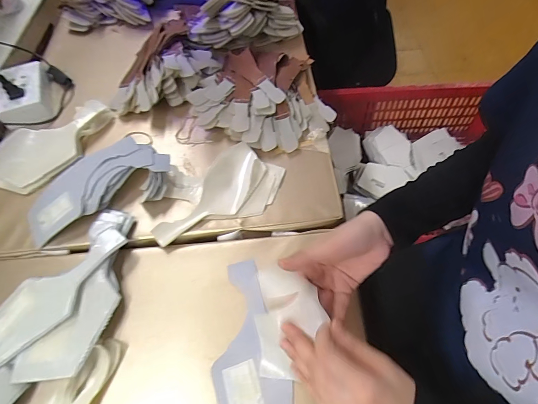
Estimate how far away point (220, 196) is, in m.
0.445
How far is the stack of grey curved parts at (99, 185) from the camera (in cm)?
47.7
